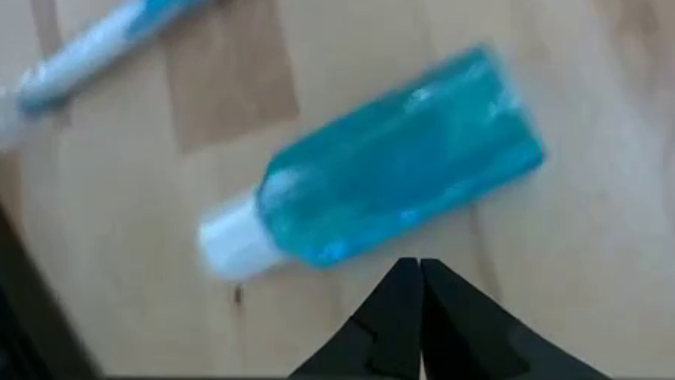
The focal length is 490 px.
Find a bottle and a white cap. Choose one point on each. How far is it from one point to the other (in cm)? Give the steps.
Bottle: at (438, 141), depth ≈ 11.6 cm
White cap: at (239, 252), depth ≈ 13.1 cm
Gap across the image ≈ 5.8 cm
Depth gap = 13.1 - 11.6 = 1.5 cm
Straight-line distance = √(gap across the image² + depth gap²) = √(5.8² + 1.5²) = 6.0 cm
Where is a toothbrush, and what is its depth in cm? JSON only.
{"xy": [141, 17], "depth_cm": 16.4}
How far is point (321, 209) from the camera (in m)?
0.124
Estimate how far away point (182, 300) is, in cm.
15.9
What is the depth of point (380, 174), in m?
0.120
